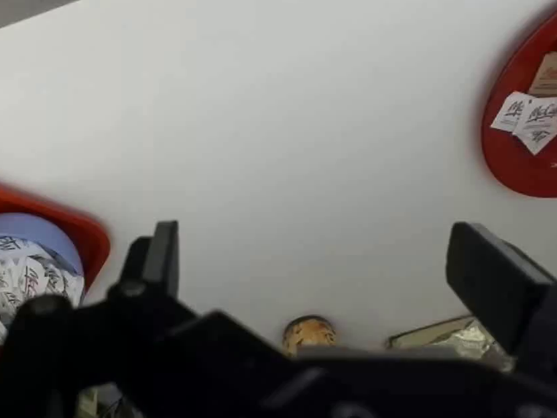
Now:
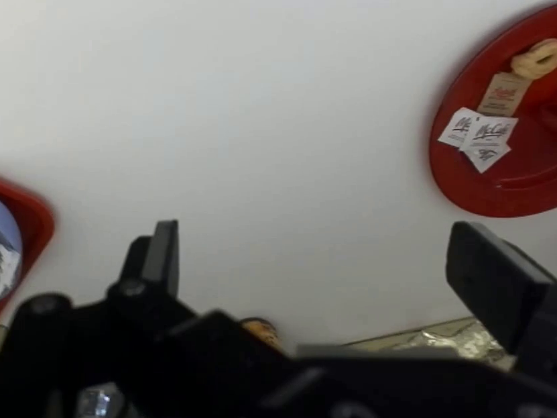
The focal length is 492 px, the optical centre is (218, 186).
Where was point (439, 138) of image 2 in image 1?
[491, 124]
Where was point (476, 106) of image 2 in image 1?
[527, 88]
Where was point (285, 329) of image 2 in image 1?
[342, 325]
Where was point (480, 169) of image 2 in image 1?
[534, 151]
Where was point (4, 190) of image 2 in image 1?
[58, 214]
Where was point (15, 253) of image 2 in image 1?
[79, 278]
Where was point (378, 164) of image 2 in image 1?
[428, 156]
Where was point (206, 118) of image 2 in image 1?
[253, 126]
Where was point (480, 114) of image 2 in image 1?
[532, 96]
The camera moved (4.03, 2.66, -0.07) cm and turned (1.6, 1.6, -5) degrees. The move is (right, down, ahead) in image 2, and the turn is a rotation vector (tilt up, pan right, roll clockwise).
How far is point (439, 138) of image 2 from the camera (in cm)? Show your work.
Match in image 1: (491, 124)
Lens distortion: small
With the camera's turn undone = (491, 124) rotated by (-1.6, -1.6, 5) degrees = (476, 162)
Shift in x = 476 - 439 = 37 px
Pixels from centre = 476 - 218 = 258 px
Depth = (focal length · move right - pixels from centre · move ahead) / shift = (492 · 4.03 - 258 · (-0.07)) / 37 = (1982.76 - (-18.06)) / 37 = 2000.82 / 37 = 54.1 cm
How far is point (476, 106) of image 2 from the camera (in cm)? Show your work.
Match in image 1: (527, 88)
Lens distortion: small
With the camera's turn undone = (527, 88) rotated by (-1.6, -1.6, 5) degrees = (513, 130)
Shift in x = 513 - 476 = 37 px
Pixels from centre = 513 - 218 = 295 px
Depth = (focal length · move right - pixels from centre · move ahead) / shift = (492 · 4.03 - 295 · (-0.07)) / 37 = (1982.76 - (-20.65)) / 37 = 2003.41 / 37 = 54.1 cm
